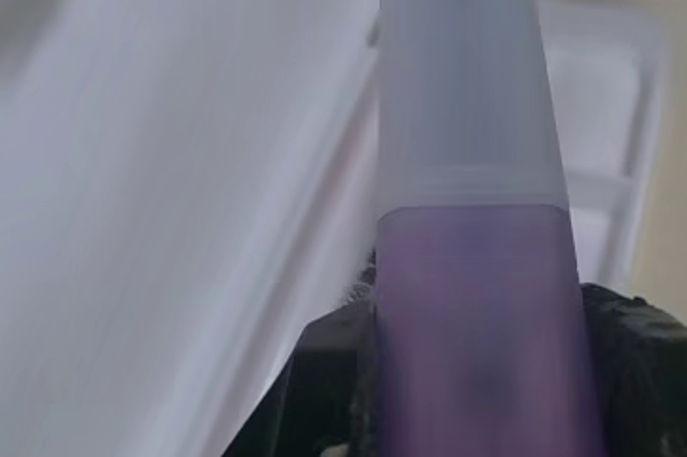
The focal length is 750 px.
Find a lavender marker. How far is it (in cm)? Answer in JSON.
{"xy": [477, 291], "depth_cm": 9.6}
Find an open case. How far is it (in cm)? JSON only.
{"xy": [78, 291], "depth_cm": 15.8}
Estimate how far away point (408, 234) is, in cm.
10.2
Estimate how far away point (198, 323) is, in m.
0.185
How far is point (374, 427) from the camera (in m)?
0.086
